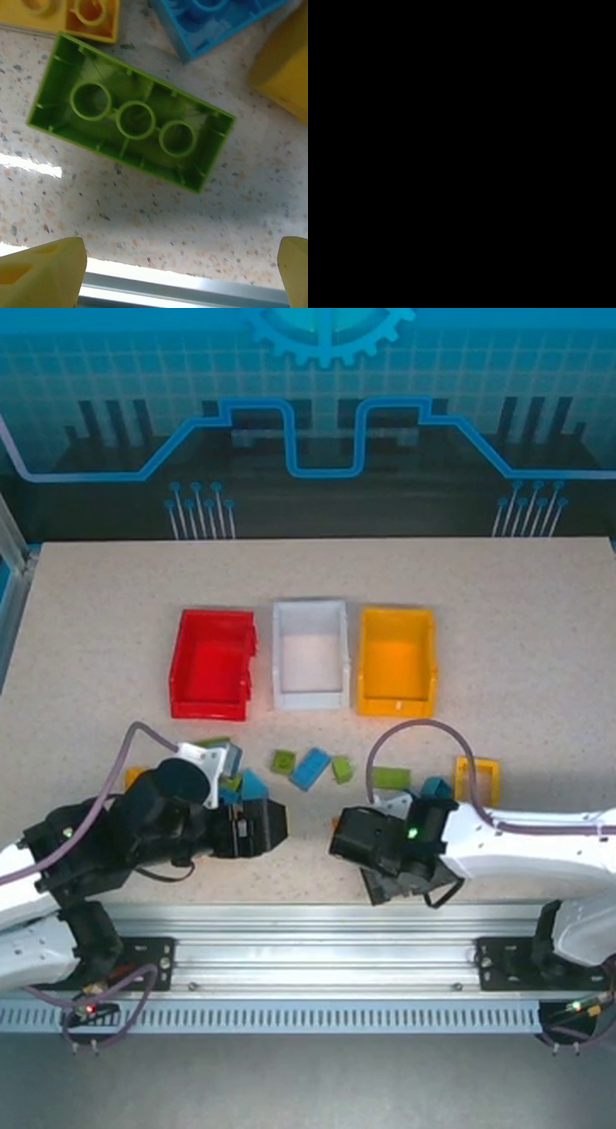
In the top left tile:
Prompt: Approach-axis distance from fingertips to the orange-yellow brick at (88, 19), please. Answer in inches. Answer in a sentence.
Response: Measured along the approach axis, the fingertips are short of the orange-yellow brick at (88, 19) by 0.9in.

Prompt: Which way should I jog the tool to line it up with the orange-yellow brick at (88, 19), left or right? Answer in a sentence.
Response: The lateral correction needed for the orange-yellow brick at (88, 19) is to the left.

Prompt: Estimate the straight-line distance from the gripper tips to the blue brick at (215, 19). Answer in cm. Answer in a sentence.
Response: Measured from the fingertips, the blue brick at (215, 19) is 8.6cm away.

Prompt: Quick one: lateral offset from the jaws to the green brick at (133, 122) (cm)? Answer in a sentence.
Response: The left/right displacement of the green brick at (133, 122) relative to the tool tip is 1.9cm to the left.

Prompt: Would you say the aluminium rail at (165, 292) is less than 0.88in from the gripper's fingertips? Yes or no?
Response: No.

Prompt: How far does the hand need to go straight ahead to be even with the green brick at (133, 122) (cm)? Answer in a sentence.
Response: For the fingertips to be even with the green brick at (133, 122), the arm must advance 2.7cm.

